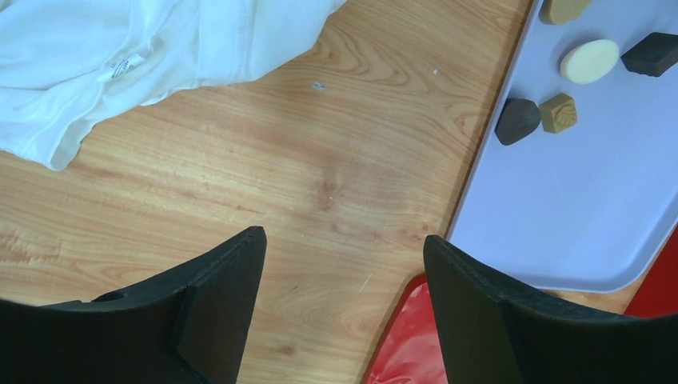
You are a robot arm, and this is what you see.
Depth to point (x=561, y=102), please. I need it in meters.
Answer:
It's 0.252 m away.
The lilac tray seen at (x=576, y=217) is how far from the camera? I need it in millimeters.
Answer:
314 mm.
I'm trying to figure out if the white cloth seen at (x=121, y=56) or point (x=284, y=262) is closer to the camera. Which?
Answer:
The white cloth seen at (x=121, y=56) is the nearer one.
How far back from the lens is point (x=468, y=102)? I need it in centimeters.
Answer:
Depth: 25.5 cm.
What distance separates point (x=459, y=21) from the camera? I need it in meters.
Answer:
Around 0.229 m.
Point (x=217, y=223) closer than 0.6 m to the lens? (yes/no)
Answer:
Yes.
